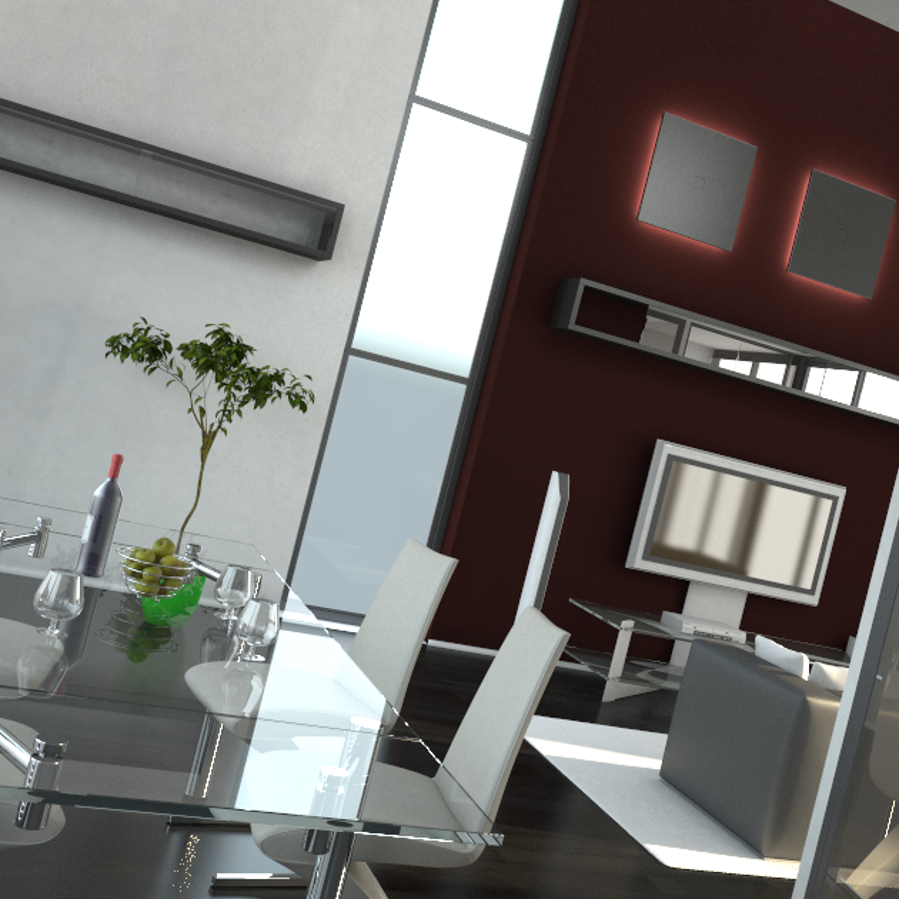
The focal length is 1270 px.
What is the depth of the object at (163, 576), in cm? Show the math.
Opposite edges: (121, 569), (197, 573)
Actual size ~ 19.2 cm
Size in pixels = sqrt((197 - 121)**2 + (573 - 569)**2) = 76 px
Depth = focal length * actual size / size in pixels = 1270 * 19.2 / 76 = 320.8 cm
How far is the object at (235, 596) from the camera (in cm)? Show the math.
Opposite edges: (230, 564), (230, 621)
Actual size ~ 14.6 cm
Size in pixels = 621 - 564 = 57 px
Depth = focal length * actual size / size in pixels = 1270 * 14.6 / 57 = 325.3 cm
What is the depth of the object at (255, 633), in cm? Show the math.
Opposite edges: (265, 599), (248, 659)
Actual size ~ 14.5 cm
Size in pixels = sqrt((265 - 248)**2 + (659 - 599)**2) = 62 px
Depth = focal length * actual size / size in pixels = 1270 * 14.5 / 62 = 297.0 cm
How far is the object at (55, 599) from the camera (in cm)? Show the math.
Opposite edges: (56, 569), (56, 636)
Actual size ~ 14.1 cm
Size in pixels = 636 - 569 = 67 px
Depth = focal length * actual size / size in pixels = 1270 * 14.1 / 67 = 267.3 cm
